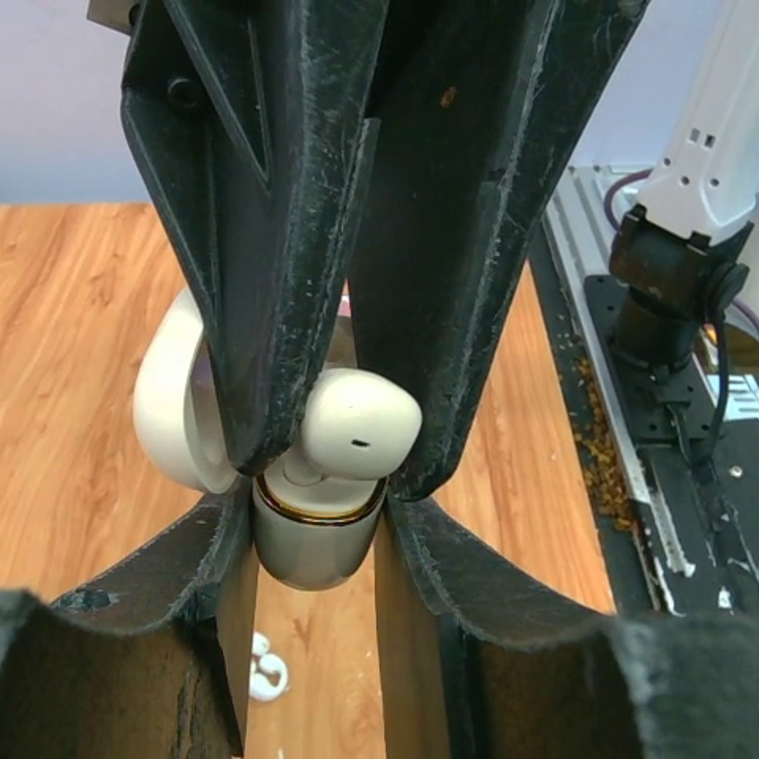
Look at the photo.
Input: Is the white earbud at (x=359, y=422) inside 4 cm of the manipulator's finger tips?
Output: no
